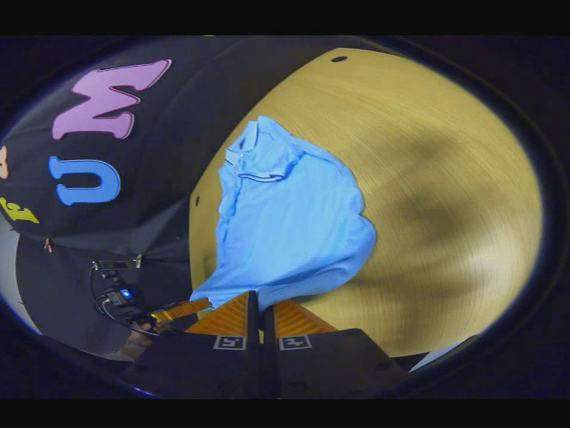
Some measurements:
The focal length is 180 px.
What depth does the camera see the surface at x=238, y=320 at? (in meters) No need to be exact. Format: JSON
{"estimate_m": 0.09}

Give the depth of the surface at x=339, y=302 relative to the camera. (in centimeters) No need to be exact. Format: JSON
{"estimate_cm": 20}

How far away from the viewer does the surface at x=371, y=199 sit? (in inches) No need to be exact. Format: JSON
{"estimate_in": 8}

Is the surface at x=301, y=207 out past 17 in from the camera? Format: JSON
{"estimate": false}

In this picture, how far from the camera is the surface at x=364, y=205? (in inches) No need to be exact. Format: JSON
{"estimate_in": 8}

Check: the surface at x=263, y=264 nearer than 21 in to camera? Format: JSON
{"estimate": true}

